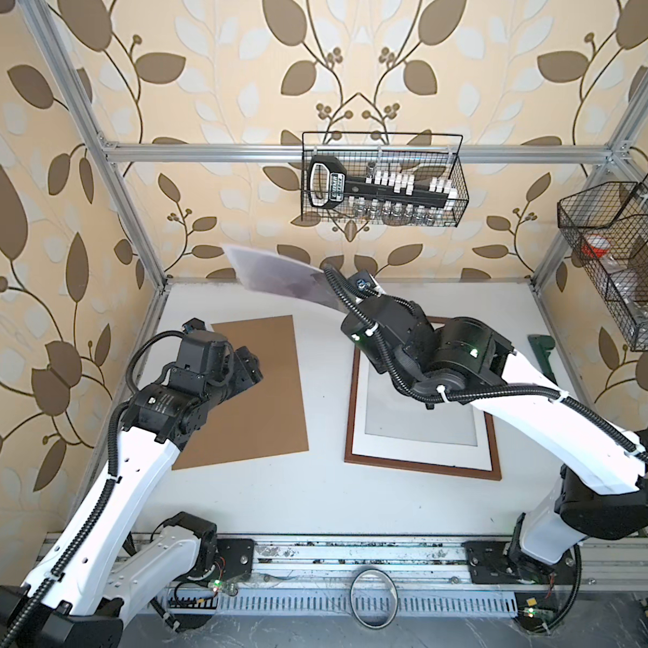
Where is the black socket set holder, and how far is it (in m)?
(330, 183), 0.862 m
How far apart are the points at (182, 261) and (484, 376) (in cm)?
103.8
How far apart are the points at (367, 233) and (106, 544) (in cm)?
93.5
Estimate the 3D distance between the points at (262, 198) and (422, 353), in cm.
75.0
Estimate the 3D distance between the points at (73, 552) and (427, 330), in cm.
43.1
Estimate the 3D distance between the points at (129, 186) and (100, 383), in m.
0.505
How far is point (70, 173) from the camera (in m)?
0.854
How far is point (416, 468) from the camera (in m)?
0.870
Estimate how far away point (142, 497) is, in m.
0.454
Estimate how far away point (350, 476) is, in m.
0.876
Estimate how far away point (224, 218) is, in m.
1.089
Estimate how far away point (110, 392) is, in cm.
101.4
